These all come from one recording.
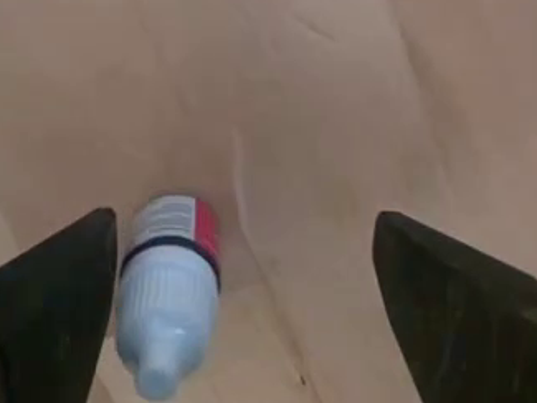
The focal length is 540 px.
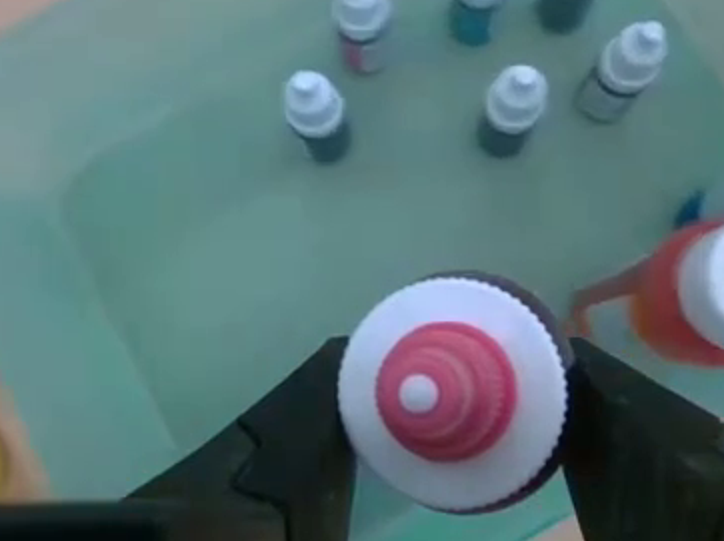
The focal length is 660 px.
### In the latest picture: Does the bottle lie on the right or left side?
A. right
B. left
A

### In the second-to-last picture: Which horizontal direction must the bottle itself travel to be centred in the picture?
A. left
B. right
B

